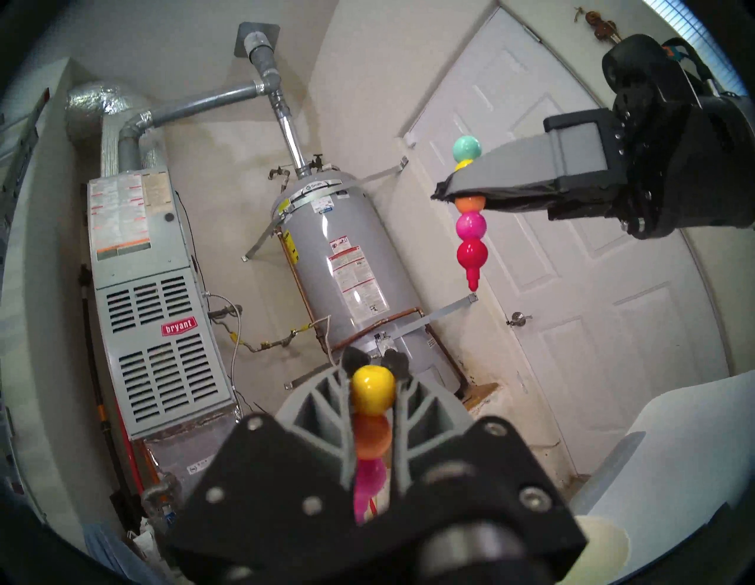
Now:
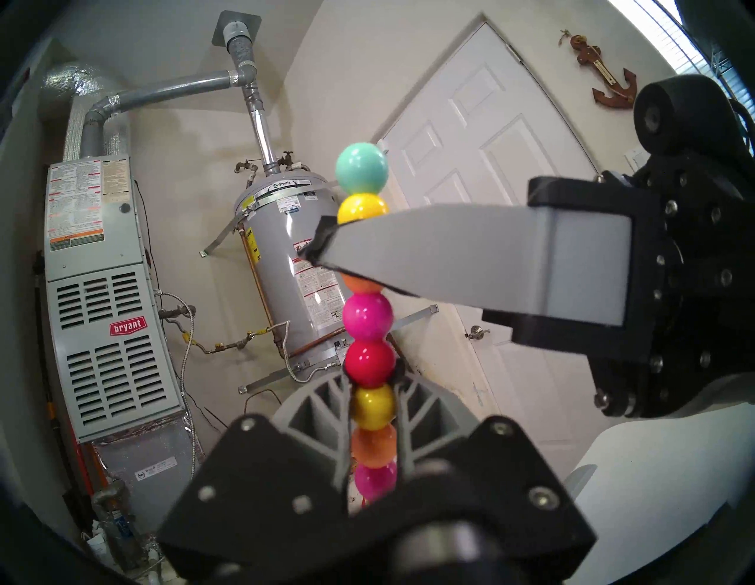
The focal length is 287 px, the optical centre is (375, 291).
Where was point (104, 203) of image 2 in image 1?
[148, 213]
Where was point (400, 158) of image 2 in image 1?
[429, 149]
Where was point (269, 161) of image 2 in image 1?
[300, 165]
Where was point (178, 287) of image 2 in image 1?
[224, 288]
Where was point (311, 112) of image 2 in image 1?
[337, 113]
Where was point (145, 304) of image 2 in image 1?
[195, 305]
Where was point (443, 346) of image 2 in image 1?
[484, 335]
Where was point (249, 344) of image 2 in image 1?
[293, 341]
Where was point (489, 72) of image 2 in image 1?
[510, 54]
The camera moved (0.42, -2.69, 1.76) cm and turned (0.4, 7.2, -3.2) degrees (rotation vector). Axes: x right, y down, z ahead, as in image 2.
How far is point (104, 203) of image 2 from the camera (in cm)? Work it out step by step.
In image 1: (148, 213)
Lens distortion: too large to triangulate
Depth ≈ 86.5 cm
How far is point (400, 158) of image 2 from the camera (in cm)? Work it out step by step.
In image 1: (429, 149)
Lens distortion: small
Without the rotation = (429, 149) rotated by (-0.4, -7.2, 3.2) degrees = (400, 156)
Parallax in y = 156 − 158 = -2 px, too small to triangulate
Depth ≈ 149.2 cm
